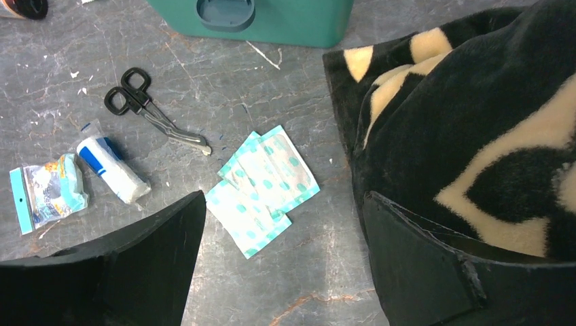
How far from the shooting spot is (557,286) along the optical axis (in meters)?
0.05

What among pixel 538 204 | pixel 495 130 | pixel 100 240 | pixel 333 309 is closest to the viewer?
pixel 100 240

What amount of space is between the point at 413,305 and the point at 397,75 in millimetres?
222

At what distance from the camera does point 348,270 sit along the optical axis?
12.59 inches

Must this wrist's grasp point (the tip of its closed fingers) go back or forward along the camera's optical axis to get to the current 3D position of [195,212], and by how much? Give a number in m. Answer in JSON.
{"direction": "back", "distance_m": 0.018}

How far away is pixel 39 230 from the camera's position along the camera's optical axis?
13.78 inches

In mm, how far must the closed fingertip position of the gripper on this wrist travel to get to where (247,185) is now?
186

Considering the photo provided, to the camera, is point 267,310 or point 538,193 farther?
point 267,310

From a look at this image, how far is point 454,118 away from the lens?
170mm

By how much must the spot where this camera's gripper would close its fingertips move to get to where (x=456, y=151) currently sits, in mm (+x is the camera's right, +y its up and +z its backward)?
(95, 23, -11)

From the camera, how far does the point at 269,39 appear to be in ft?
1.09

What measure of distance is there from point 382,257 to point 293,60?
273mm

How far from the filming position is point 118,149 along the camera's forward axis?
34.8 cm

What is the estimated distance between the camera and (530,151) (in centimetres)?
11.8

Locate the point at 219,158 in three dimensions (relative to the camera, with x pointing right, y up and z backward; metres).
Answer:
(-0.078, 0.006, -0.339)

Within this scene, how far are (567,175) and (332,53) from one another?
0.27m

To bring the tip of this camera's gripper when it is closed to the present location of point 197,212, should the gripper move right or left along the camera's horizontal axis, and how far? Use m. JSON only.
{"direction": "left", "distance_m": 0.039}

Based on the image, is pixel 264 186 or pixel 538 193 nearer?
pixel 538 193

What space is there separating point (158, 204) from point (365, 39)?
306 mm

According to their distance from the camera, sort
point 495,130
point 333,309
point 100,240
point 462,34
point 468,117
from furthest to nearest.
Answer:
point 333,309, point 462,34, point 468,117, point 495,130, point 100,240

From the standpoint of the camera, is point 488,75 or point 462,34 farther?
point 462,34

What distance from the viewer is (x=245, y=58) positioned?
34.5 cm

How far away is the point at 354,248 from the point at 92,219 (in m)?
0.31

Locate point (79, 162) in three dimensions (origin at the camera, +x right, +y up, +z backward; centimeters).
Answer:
(-25.0, 0.2, -35.2)

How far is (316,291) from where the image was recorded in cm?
32.1

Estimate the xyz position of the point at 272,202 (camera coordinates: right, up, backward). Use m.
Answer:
(-0.015, -0.043, -0.327)

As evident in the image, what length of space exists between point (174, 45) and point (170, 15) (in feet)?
0.18
